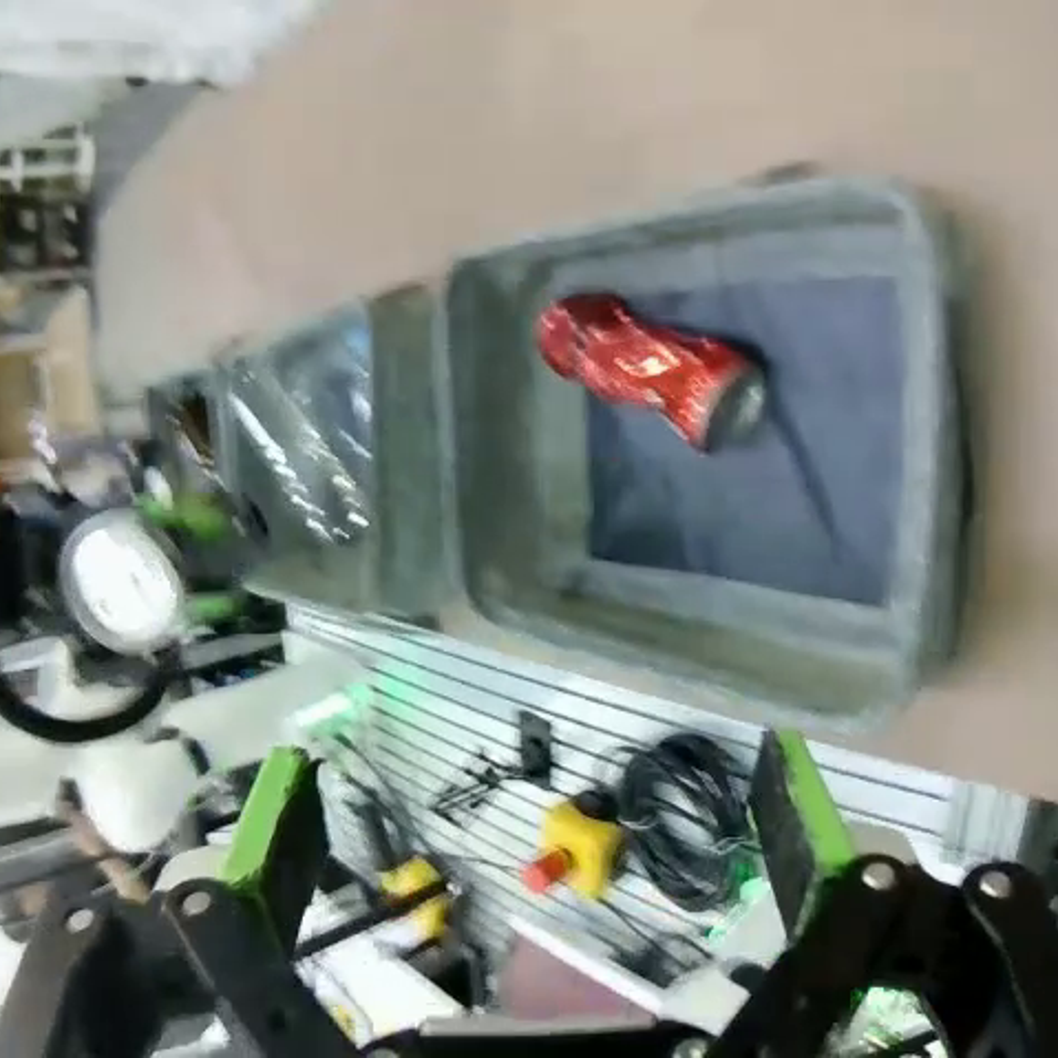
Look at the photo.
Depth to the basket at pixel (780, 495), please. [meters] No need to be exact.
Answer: The camera is 0.40 m from the basket at pixel (780, 495).
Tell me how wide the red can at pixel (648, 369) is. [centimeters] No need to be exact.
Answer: Maybe 4 cm.
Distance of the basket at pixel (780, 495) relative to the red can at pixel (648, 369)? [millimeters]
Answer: Roughly 94 mm.
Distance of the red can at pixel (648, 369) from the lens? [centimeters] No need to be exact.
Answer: The camera is 40 cm from the red can at pixel (648, 369).
